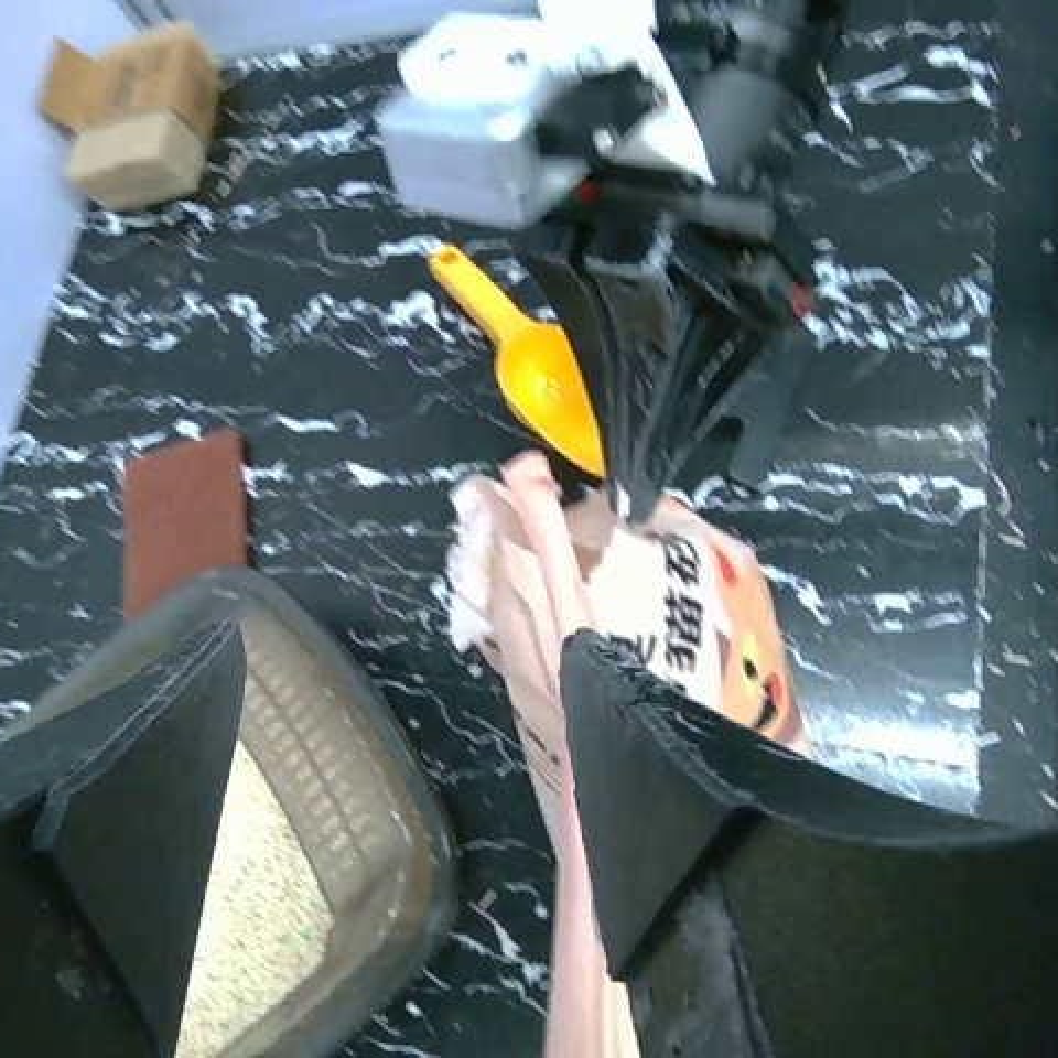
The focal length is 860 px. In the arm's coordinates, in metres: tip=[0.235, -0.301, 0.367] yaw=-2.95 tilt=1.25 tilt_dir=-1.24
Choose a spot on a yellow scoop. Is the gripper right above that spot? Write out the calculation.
Yellow scoop: pixel (521, 364)
Where the gripper would land: (651, 793)
Gap right in the picture ≈ -0.050 m
Gap up in the picture ≈ 0.250 m
Picture right, in the arm's axes = (cos(yaw), sin(yaw)) = (cos(-2.95), sin(-2.95)) = (-0.982, -0.190)
Picture up, in the arm's axes = (-sin(yaw), cos(yaw)) = (0.190, -0.982)
Move = gap right * picture right + gap up * picture up = -0.050 * (-0.982, -0.190) + 0.250 * (0.190, -0.982) = (0.097, -0.236) m
Target = tip + move = (0.235, -0.301) + (0.097, -0.236) = (0.332, -0.537) m
Length of the move = sqrt(0.097^2 + (-0.236)^2) = 0.255 m
Lined up (within 0.02 m)? 0.255 >= 0.02, so no
